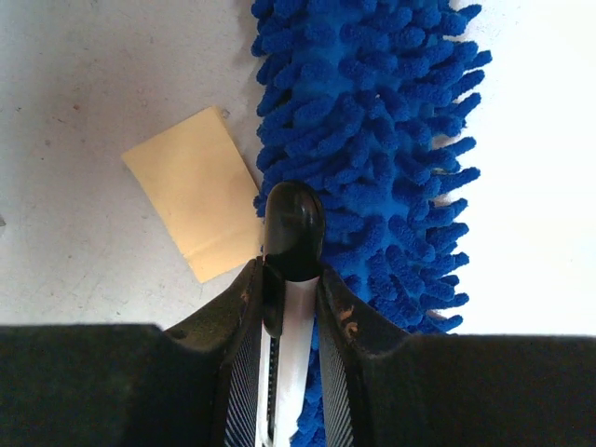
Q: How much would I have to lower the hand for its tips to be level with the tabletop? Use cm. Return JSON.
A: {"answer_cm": 3.8}
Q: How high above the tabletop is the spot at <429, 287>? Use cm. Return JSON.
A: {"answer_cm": 2.6}
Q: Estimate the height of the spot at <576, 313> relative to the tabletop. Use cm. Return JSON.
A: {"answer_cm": 0.0}
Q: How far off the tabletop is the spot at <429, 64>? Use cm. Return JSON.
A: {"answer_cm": 3.4}
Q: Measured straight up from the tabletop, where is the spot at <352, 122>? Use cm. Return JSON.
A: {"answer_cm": 3.7}
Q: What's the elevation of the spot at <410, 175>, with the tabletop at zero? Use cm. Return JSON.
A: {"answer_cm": 3.4}
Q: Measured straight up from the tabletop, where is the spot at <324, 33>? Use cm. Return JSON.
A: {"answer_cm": 3.1}
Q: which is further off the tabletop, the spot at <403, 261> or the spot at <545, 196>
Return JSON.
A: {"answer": "spot at <403, 261>"}
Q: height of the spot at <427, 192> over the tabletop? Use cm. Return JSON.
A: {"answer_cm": 3.4}
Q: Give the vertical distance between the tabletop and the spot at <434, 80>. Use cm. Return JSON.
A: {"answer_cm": 3.1}
